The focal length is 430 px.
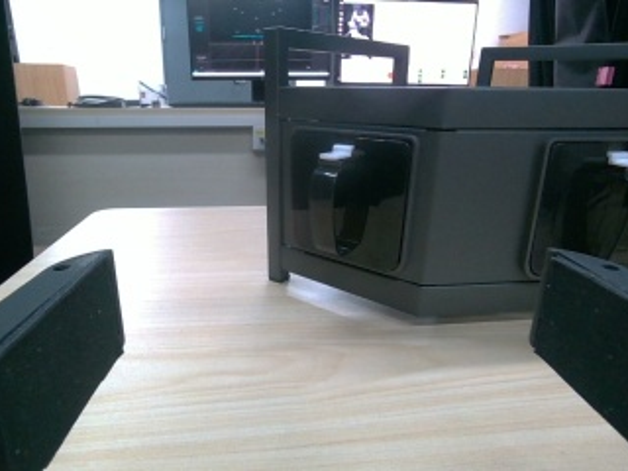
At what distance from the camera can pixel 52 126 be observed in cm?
141.0

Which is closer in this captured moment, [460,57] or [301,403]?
[301,403]

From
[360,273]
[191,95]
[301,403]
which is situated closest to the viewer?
[301,403]

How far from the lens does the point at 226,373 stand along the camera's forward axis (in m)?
0.251

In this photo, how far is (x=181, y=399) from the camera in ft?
0.739

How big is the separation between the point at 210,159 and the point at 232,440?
1.481 m

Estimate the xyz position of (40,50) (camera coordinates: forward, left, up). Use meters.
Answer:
(3.432, 2.322, 1.574)

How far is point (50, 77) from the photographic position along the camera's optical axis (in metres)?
3.233

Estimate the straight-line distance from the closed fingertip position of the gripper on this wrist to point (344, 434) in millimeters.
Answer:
131

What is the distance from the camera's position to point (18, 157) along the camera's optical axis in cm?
121.0

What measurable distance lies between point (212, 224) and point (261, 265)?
163 millimetres

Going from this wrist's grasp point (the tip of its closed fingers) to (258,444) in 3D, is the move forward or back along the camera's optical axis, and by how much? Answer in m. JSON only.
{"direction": "forward", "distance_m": 0.085}

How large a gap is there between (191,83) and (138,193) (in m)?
0.584

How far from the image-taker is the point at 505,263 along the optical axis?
310 mm

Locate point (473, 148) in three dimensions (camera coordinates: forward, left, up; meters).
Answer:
(0.276, -0.100, 0.055)

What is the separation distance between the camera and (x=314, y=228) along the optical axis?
30.4 cm

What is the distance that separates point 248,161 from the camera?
1.622 meters

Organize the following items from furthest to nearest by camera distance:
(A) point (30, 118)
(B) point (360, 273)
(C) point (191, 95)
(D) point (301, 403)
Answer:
(C) point (191, 95) → (A) point (30, 118) → (B) point (360, 273) → (D) point (301, 403)

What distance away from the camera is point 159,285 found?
36.7 cm

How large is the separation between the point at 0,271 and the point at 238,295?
1310 mm

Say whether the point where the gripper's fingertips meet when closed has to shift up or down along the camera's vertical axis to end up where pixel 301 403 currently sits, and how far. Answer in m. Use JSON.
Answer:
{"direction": "down", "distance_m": 0.083}

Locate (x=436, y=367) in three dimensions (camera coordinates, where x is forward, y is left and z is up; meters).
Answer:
(0.268, -0.075, -0.082)

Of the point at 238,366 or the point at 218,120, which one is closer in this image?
the point at 238,366

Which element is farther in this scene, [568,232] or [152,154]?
[152,154]

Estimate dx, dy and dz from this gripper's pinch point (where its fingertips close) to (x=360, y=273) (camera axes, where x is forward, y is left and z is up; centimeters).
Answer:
(21.3, -3.3, -2.1)

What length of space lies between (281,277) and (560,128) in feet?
0.772

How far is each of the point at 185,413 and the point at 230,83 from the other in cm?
186.1
